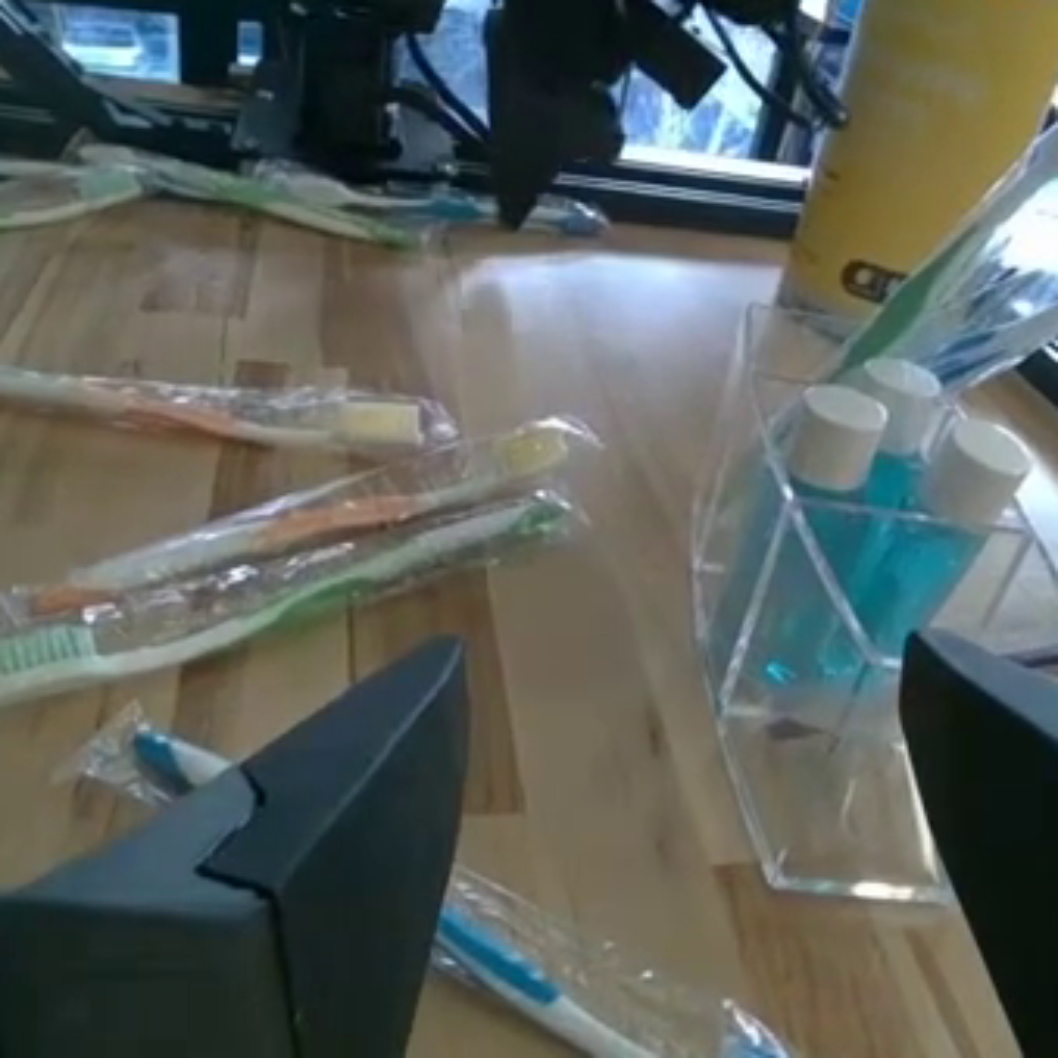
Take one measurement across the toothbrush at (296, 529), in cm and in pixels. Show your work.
Actual span ~ 18.3 cm
Opposite edges: (28, 614), (565, 446)
Apparent span = sqrt((565 - 28)**2 + (614 - 446)**2) = 563 px
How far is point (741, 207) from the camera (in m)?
0.658
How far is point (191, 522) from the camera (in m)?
0.323
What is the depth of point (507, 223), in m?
0.541
